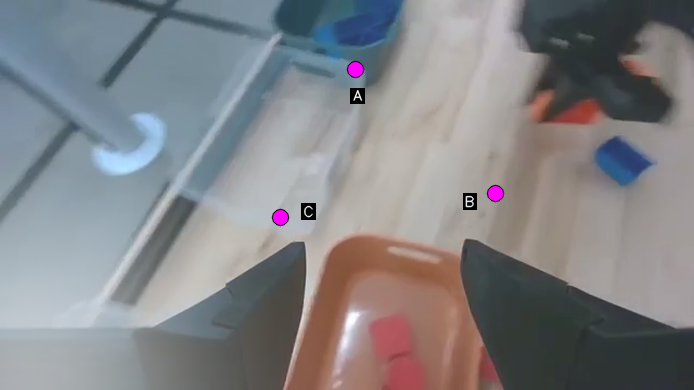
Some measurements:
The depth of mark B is 393 millimeters.
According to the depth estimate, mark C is 401 millimeters from the camera.
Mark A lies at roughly 386 millimeters from the camera.
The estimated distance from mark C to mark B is 244 millimeters.
